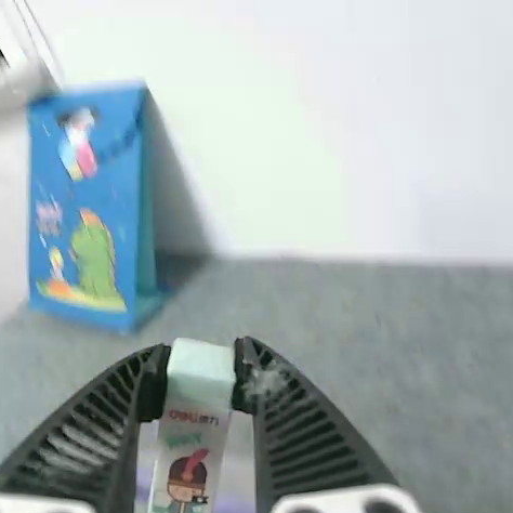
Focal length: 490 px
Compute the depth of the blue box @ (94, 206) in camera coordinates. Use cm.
55.8 centimetres
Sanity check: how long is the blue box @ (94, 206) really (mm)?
270 millimetres
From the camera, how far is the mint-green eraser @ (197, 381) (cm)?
11.5 centimetres
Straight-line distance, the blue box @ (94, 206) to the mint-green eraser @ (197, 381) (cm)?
47.5 centimetres
